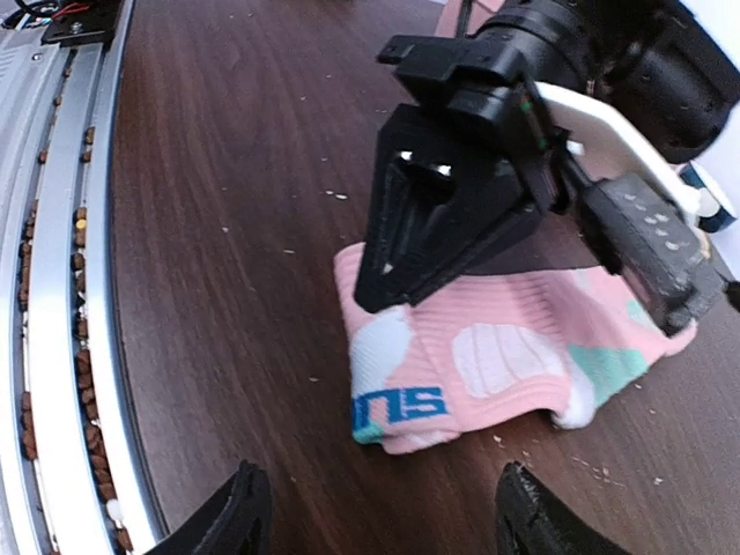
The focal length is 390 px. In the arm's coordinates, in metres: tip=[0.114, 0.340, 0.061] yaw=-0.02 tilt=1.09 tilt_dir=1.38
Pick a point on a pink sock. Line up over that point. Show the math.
Pink sock: at (494, 349)
Spot straight below the gripper: (338, 499)
Error right in the image ≈ 0.073 m
Error up in the image ≈ 0.068 m
Image right, in the arm's axes = (cos(yaw), sin(yaw)) = (cos(-0.02), sin(-0.02)) = (1.000, -0.020)
Image up, in the arm's axes = (-sin(yaw), cos(yaw)) = (0.020, 1.000)
Move = error right × image right + error up × image up = 0.073 × (1.000, -0.020) + 0.068 × (0.020, 1.000) = (0.074, 0.067) m
Goal = tip + move = (0.114, 0.340) + (0.074, 0.067) = (0.188, 0.407) m
Length of the move = √(0.074² + 0.067²) = 0.100 m
Lined up before moving (within 0.02 m)? 0.100 ≥ 0.02, so no
